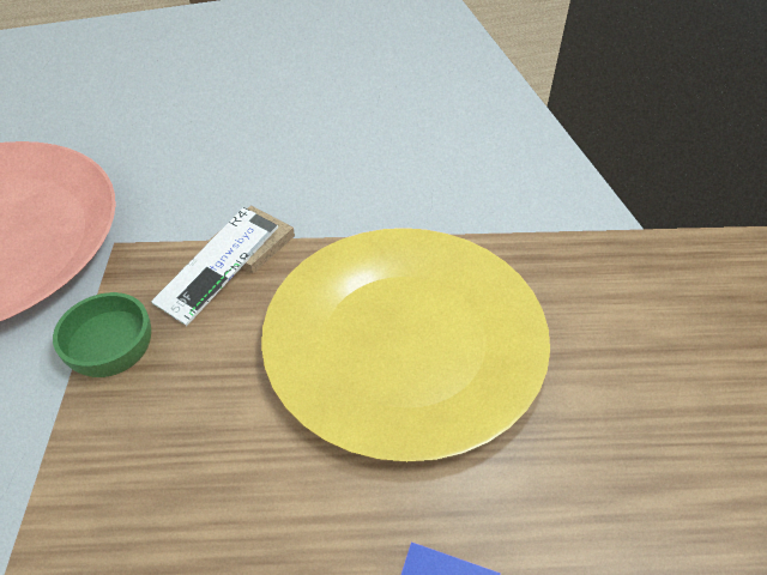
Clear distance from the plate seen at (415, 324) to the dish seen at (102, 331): 92 mm
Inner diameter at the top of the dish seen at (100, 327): 67 mm
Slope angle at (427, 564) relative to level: 0°
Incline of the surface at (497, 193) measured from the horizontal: 0°
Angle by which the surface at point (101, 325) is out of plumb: 90°
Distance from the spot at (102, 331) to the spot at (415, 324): 262 mm
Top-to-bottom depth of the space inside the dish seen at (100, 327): 18 mm
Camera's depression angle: 49°
